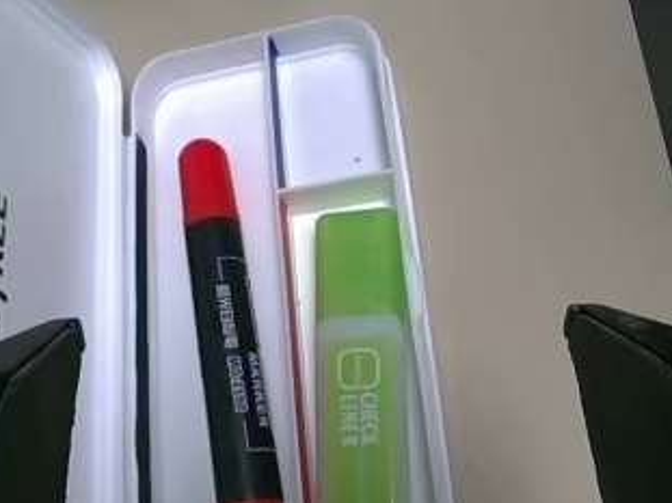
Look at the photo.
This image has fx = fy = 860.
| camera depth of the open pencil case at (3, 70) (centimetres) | 23.8 |
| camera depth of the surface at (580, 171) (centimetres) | 26.3 |
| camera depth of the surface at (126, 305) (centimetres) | 25.6 |
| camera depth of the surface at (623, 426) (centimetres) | 10.5 |
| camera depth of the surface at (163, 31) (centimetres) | 31.4 |
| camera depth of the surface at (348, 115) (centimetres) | 28.4 |
